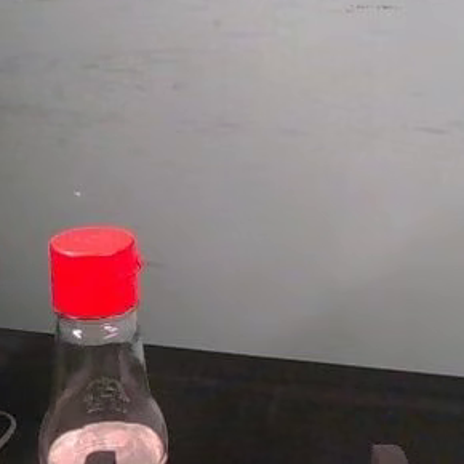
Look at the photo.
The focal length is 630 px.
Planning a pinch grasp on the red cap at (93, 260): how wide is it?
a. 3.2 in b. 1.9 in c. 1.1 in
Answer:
c. 1.1 in
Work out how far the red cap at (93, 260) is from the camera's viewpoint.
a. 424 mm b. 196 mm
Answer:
b. 196 mm
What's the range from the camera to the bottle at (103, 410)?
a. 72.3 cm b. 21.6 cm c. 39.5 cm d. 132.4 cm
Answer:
b. 21.6 cm
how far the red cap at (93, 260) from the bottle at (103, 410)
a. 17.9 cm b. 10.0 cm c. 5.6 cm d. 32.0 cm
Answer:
c. 5.6 cm
